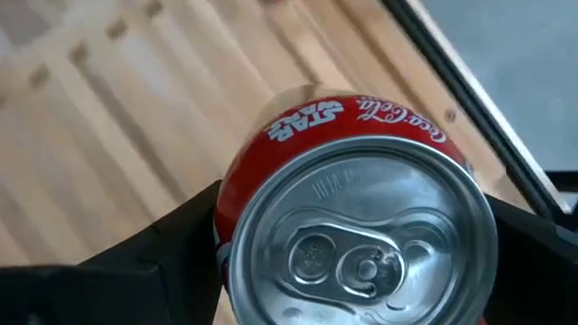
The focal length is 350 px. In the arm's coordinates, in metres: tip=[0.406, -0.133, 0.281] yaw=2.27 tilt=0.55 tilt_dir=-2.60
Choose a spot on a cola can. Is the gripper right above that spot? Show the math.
Cola can: at (355, 230)
Going straight down, the gripper lands at: (349, 193)
Error right in the picture ≈ -0.006 m
Error up in the picture ≈ -0.008 m
Picture right, in the arm's axes = (cos(yaw), sin(yaw)) = (cos(2.27), sin(2.27)) = (-0.644, 0.765)
Picture up, in the arm's axes = (-sin(yaw), cos(yaw)) = (-0.765, -0.644)
Move = error right · picture right + error up · picture up = -0.006 · (-0.644, 0.765) + (-0.008) · (-0.765, -0.644) = (0.010, 0.001) m
New position = tip + move = (0.406, -0.133) + (0.010, 0.001) = (0.416, -0.132) m
Distance to move = √(0.010² + 0.001²) = 0.010 m
Lined up (within 0.02 m)? 0.010 < 0.02, so yes
